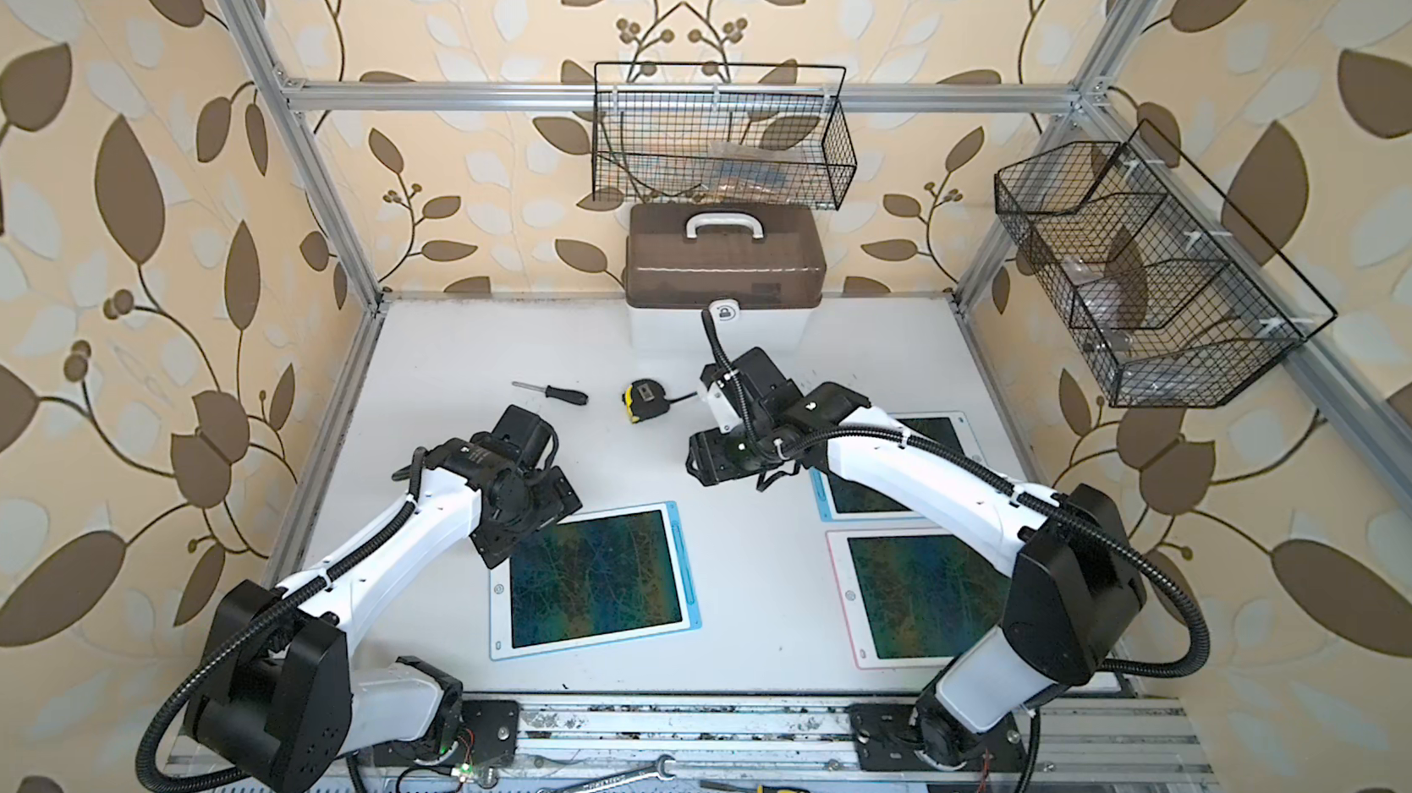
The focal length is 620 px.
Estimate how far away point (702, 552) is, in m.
0.899
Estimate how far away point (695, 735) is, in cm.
77.0
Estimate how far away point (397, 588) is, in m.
0.504
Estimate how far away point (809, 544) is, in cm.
91.3
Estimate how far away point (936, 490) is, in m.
0.512
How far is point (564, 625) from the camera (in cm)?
84.5
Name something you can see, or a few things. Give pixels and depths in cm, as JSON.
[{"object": "small black screwdriver", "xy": [552, 392], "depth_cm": 107.3}]
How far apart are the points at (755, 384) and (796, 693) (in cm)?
43.8
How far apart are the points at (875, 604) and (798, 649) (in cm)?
12.8
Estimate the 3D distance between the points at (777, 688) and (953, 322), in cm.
76.9
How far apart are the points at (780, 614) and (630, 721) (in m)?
0.244
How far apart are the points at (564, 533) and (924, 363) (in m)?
0.722
